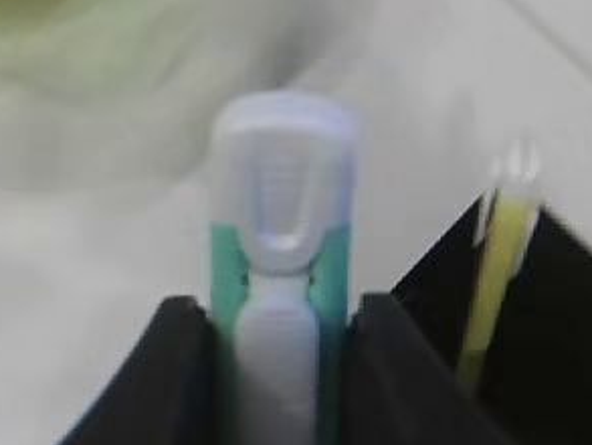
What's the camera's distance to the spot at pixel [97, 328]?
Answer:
345 millimetres
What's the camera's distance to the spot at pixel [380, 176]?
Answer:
376 millimetres
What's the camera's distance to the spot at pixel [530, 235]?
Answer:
257 millimetres
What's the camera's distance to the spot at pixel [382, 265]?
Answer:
364 millimetres
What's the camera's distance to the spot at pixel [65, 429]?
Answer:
332 millimetres
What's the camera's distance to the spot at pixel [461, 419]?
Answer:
90 millimetres
